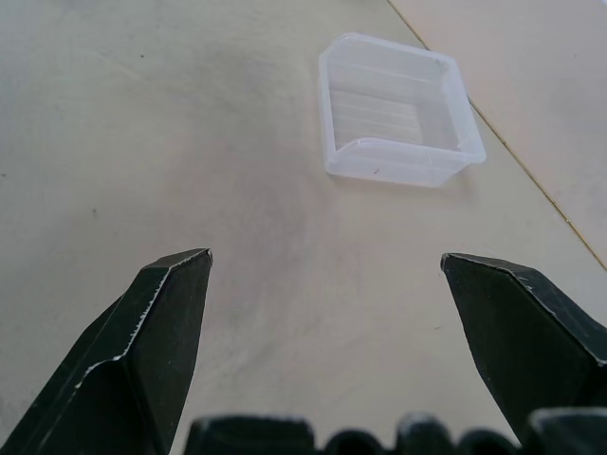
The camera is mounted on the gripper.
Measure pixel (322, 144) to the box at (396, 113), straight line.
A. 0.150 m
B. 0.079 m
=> B
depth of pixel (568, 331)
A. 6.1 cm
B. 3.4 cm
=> A
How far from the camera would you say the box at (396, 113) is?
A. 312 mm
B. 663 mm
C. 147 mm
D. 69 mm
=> A
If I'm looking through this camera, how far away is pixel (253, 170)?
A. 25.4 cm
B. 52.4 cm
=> A
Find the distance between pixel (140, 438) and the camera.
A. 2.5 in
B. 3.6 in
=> A
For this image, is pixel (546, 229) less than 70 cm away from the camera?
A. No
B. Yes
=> B
